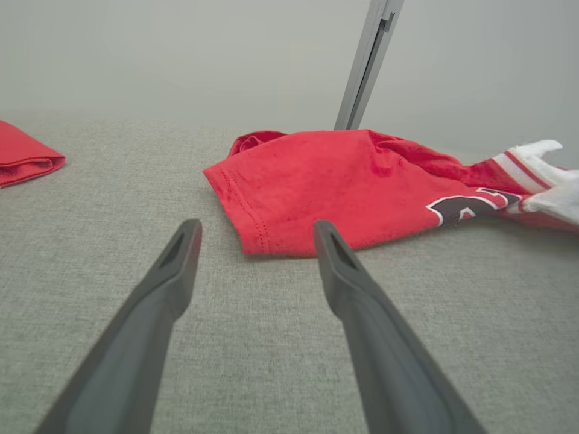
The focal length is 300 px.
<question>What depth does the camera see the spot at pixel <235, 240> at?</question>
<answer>In this image, the depth of the spot at pixel <235, 240> is roughly 21 cm.</answer>
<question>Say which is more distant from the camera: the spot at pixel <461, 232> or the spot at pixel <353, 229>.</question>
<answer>Depth comparison of the spot at pixel <461, 232> and the spot at pixel <353, 229>: the farther is the spot at pixel <461, 232>.</answer>
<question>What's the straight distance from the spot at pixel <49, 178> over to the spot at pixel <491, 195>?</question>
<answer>Measured in 3D, the distance from the spot at pixel <49, 178> to the spot at pixel <491, 195> is 36 cm.</answer>
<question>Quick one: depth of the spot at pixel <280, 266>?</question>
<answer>The distance between the lens and the spot at pixel <280, 266> is 20 cm.</answer>
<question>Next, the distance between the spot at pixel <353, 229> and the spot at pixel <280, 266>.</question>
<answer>The segment joining the spot at pixel <353, 229> and the spot at pixel <280, 266> has a length of 6 cm.</answer>
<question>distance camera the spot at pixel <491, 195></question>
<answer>The scene depth at the spot at pixel <491, 195> is 25 cm.</answer>
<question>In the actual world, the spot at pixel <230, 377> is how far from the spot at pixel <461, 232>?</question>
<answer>The distance of the spot at pixel <230, 377> from the spot at pixel <461, 232> is about 22 cm.</answer>
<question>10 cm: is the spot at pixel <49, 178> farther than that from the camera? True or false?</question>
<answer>true</answer>
